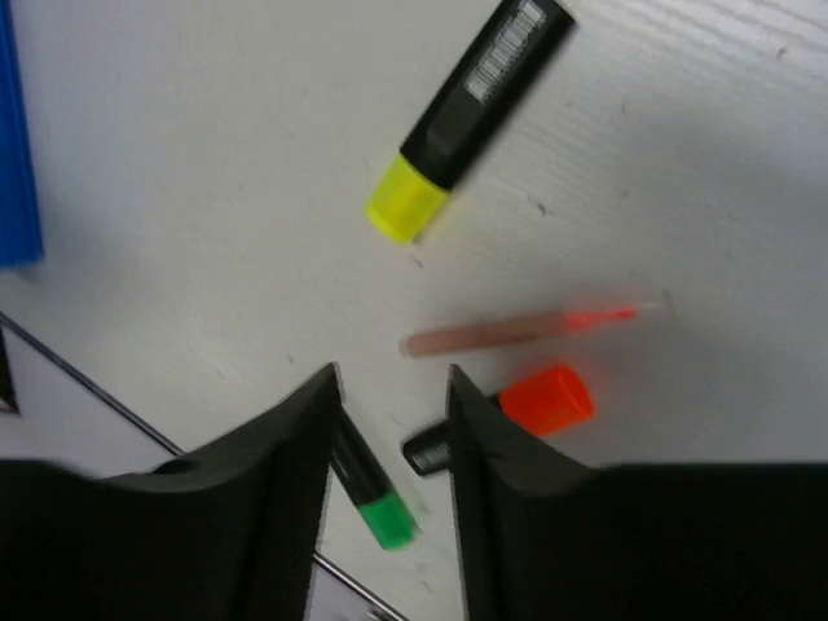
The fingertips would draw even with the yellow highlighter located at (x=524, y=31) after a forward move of 9.4 cm.
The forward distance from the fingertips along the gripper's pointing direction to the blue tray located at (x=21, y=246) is 18.3 cm.
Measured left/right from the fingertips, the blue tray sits 27.6 cm left.
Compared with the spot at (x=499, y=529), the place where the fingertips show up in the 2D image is higher.
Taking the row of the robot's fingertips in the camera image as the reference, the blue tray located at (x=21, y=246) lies above it.
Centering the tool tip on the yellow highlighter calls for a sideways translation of 4.2 cm right.
